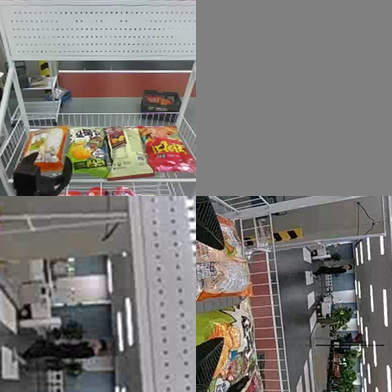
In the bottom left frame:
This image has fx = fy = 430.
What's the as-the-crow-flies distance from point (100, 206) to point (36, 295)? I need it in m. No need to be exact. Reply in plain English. It's about 6.7m.
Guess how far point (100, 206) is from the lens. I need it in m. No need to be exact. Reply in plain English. Maybe 2.3m.
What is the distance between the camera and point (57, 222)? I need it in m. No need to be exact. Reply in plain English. Roughly 2.4m.
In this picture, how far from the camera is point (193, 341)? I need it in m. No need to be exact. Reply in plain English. The camera is 0.6m from point (193, 341).
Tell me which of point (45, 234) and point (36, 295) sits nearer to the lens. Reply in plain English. Point (45, 234) is in front.
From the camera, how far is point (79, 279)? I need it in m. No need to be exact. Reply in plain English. Estimated at 9.3m.
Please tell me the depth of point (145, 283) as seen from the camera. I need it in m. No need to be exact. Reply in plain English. 0.6m, roughly.
